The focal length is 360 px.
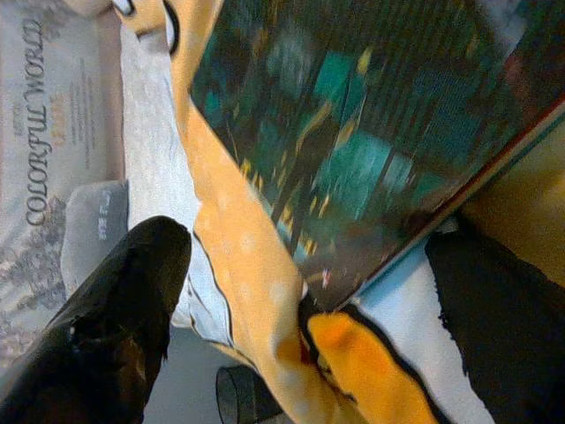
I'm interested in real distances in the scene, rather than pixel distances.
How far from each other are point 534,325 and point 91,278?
85 millimetres

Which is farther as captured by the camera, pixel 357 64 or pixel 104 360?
pixel 357 64

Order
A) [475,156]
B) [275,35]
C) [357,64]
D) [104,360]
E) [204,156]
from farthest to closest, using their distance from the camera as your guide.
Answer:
[204,156], [275,35], [357,64], [475,156], [104,360]

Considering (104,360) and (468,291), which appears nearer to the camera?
(104,360)

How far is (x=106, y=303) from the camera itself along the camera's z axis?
0.207 feet

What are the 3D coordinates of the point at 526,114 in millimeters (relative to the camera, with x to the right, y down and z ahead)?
(50, -19, 72)

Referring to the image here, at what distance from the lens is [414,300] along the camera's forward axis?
12.2cm

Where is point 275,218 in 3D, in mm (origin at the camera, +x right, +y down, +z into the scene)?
(-2, 4, 156)

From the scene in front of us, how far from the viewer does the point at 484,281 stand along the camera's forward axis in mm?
79

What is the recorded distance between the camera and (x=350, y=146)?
0.11 metres

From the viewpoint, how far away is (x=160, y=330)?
0.237 ft

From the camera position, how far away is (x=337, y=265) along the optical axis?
133mm

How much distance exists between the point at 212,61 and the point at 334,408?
0.638 ft

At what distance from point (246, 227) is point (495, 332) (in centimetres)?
13.7

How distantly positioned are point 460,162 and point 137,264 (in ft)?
0.25

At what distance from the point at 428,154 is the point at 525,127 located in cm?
2.3

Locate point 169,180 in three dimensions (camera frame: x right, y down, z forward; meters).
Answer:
(-0.144, -0.037, 0.465)

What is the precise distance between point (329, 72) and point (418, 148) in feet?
0.13

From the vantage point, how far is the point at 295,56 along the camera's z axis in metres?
0.13

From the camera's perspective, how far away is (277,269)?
0.18m

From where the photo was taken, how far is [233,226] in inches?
8.02

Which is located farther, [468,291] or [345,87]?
[345,87]

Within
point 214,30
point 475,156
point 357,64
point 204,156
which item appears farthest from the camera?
point 204,156
